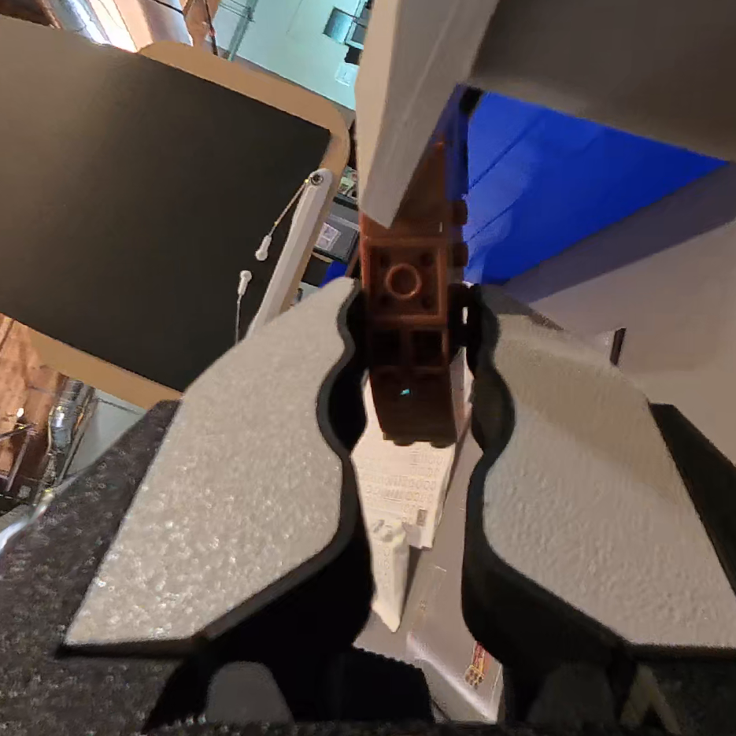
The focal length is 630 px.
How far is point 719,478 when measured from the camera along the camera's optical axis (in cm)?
7.8

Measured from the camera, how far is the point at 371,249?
0.375 feet

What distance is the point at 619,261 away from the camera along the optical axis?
1.002 ft

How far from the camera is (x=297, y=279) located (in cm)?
61.5

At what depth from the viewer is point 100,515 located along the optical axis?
78 millimetres

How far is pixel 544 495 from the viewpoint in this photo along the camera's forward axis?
7.7 cm

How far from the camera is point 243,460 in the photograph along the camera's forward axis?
0.278 ft

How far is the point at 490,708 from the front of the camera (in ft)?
0.849

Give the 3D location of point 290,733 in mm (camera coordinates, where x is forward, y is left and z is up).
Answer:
(53, 6, -29)

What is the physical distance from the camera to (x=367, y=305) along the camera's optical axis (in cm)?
11.8
